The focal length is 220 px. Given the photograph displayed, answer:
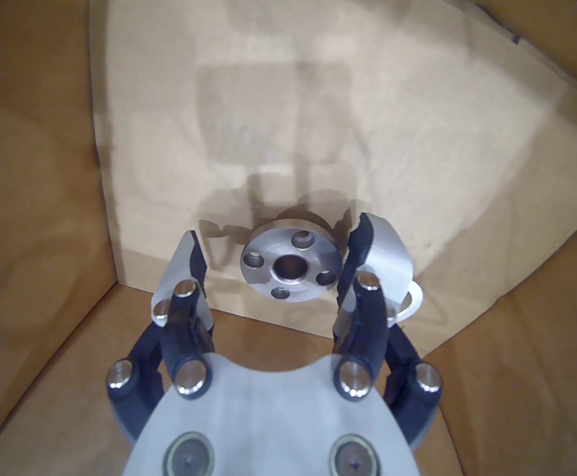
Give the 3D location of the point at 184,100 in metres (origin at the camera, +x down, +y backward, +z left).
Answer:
(-0.061, -0.099, 0.044)

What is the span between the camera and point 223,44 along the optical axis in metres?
0.09

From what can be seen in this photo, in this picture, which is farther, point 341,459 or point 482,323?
point 482,323

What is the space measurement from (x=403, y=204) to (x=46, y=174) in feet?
0.58

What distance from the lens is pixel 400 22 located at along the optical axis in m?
0.07

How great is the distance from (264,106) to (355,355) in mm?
104

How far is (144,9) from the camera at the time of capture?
0.08 metres

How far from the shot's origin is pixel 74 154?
0.10m

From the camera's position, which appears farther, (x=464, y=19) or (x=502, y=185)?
(x=502, y=185)

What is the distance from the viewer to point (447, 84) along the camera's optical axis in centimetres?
8.4

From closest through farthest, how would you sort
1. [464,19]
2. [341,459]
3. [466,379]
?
[341,459], [464,19], [466,379]

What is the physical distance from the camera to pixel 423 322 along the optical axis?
0.17 m

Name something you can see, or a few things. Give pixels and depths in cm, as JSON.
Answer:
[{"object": "cardboard box", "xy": [315, 113], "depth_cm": 9.6}, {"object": "metal flange", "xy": [290, 270], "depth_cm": 12.0}]

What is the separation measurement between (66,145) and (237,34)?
94 millimetres

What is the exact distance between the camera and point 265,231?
0.11 metres

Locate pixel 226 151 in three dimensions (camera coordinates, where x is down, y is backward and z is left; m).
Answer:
(-0.041, -0.110, 0.027)

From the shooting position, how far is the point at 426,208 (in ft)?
0.38

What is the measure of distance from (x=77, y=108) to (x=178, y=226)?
0.08 meters
